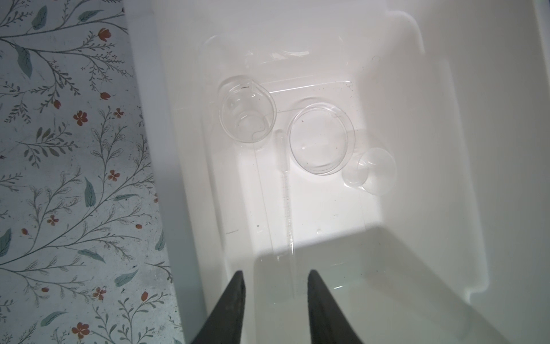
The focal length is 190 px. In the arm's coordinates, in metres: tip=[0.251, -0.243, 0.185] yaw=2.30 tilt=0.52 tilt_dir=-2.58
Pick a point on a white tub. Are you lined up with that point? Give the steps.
White tub: pixel (184, 178)
Spot straight below the gripper: (261, 218)
Offset right in the image ≈ -0.043 m
Offset up in the image ≈ 0.048 m
Image right, in the arm's axes = (cos(yaw), sin(yaw)) = (cos(2.30), sin(2.30)) = (-0.666, 0.746)
Image up, in the arm's axes = (-sin(yaw), cos(yaw)) = (-0.746, -0.666)
Move = offset right × image right + offset up × image up = -0.043 × (-0.666, 0.746) + 0.048 × (-0.746, -0.666) = (-0.007, -0.064) m
New position = tip + move = (0.251, -0.243) + (-0.007, -0.064) = (0.244, -0.307) m
Distance to move = √((-0.007)² + (-0.064)²) = 0.064 m
Lined up (within 0.02 m)? 0.064 ≥ 0.02, so no
